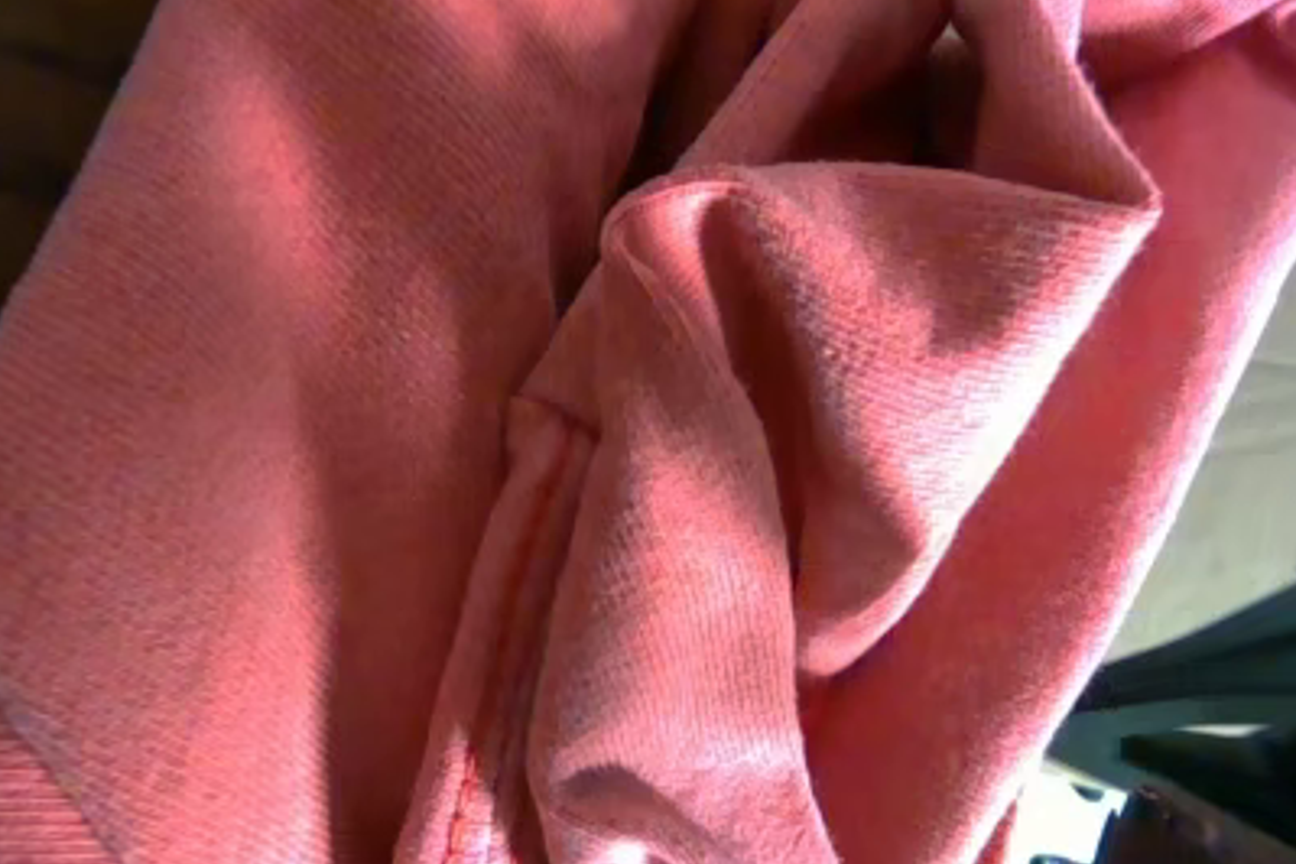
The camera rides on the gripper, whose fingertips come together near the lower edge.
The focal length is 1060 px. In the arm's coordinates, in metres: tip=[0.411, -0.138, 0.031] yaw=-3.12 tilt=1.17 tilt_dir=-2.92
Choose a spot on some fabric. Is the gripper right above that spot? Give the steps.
Fabric: pixel (531, 495)
Where the gripper would land: (598, 841)
Error right in the picture ~ -0.001 m
Error up in the picture ~ 0.033 m
Picture right, in the arm's axes = (cos(yaw), sin(yaw)) = (cos(-3.12), sin(-3.12)) = (-1.000, -0.022)
Picture up, in the arm's axes = (-sin(yaw), cos(yaw)) = (0.022, -1.000)
Move = error right * picture right + error up * picture up = -0.001 * (-1.000, -0.022) + 0.033 * (0.022, -1.000) = (0.002, -0.033) m
Target = tip + move = (0.411, -0.138) + (0.002, -0.033) = (0.413, -0.171) m
Length of the move = sqrt(0.002**2 + (-0.033)**2) = 0.033 m
Lined up (within 0.02 m)? 0.033 >= 0.02, so no
